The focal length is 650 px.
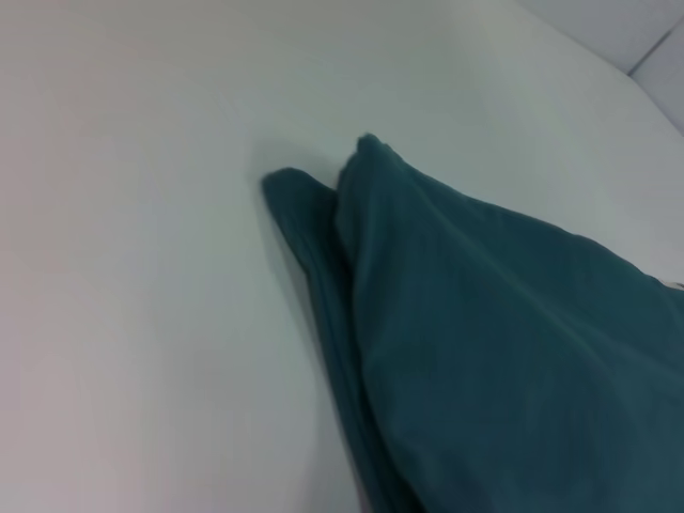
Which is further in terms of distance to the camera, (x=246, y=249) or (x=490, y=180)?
(x=490, y=180)

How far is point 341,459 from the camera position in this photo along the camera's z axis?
8.80 inches

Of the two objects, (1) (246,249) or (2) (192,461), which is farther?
(1) (246,249)

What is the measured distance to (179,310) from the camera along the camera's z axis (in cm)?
22.5

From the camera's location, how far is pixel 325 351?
252 mm

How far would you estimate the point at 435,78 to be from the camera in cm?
55.7

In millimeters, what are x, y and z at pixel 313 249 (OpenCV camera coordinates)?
(-9, -5, 284)

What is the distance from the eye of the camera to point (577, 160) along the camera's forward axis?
0.630 meters

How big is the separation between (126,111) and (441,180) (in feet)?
0.691

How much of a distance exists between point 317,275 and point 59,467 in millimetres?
133

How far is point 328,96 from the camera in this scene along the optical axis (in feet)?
1.348

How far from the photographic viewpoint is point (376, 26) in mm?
561

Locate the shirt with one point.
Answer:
(502,343)

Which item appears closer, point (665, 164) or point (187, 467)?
point (187, 467)

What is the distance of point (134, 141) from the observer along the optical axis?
0.899ft

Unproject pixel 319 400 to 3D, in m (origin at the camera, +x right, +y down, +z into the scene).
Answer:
(-0.006, 0.050, 0.235)

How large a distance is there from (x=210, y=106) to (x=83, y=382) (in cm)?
17.8

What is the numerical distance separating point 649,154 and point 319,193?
668 mm
